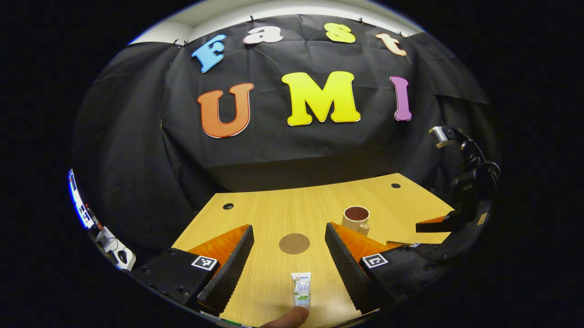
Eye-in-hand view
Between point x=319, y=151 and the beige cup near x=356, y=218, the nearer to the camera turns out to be the beige cup near x=356, y=218.
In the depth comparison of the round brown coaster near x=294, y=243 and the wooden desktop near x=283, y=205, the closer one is the round brown coaster.
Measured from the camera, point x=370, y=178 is 626 mm away.
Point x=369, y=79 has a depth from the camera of 505 mm.
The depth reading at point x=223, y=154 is 602 mm.
